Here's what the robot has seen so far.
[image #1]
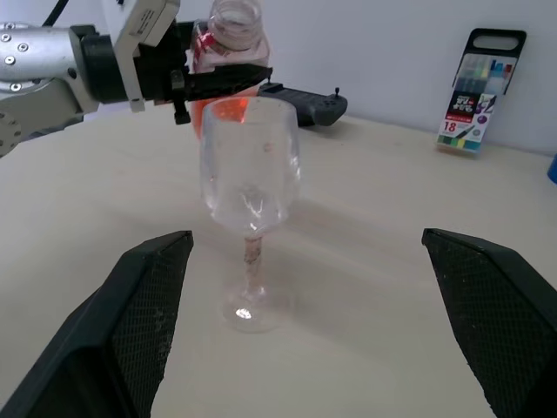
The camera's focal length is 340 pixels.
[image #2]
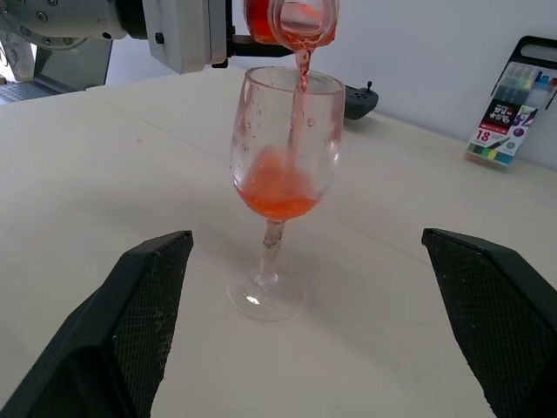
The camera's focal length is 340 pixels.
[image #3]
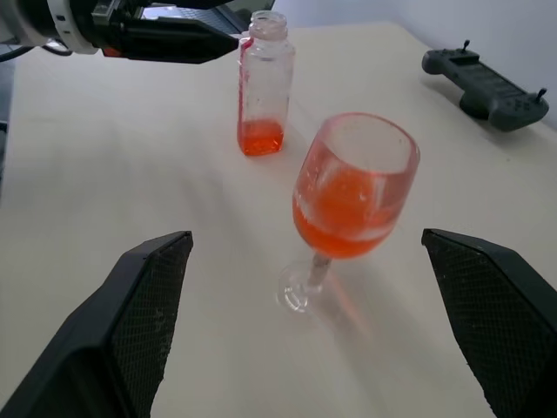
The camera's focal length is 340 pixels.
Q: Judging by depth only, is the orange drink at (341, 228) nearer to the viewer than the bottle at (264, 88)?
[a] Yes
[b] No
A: a
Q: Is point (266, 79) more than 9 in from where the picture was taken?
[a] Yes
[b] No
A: a
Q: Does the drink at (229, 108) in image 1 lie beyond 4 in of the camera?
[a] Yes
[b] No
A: a
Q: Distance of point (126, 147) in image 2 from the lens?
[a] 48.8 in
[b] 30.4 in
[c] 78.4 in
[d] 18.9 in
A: d
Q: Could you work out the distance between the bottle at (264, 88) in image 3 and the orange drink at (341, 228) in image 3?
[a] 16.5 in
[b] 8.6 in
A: b
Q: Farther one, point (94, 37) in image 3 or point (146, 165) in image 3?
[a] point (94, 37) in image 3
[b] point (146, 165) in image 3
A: b
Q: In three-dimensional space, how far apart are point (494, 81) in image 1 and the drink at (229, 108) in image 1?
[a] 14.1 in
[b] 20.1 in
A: b
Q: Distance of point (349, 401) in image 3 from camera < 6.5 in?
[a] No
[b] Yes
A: a
